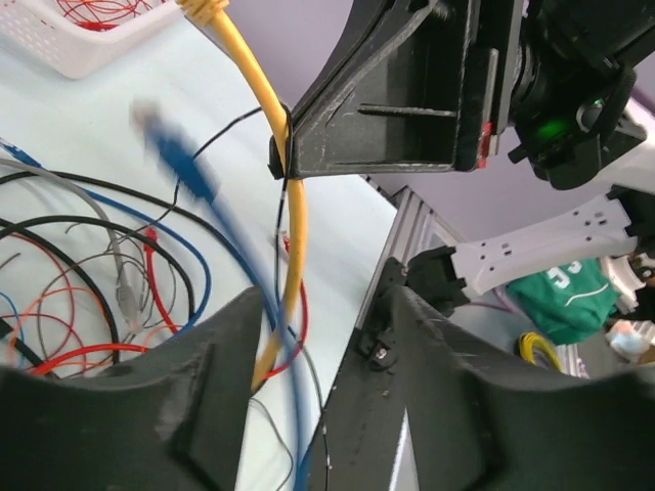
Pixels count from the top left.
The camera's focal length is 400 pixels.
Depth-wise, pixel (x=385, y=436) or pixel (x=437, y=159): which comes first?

pixel (x=437, y=159)

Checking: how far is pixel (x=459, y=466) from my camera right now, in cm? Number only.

7.7

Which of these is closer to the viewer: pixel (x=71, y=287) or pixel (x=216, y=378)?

pixel (x=216, y=378)

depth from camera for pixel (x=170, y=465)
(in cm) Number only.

7.0

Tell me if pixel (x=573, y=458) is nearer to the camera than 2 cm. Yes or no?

no

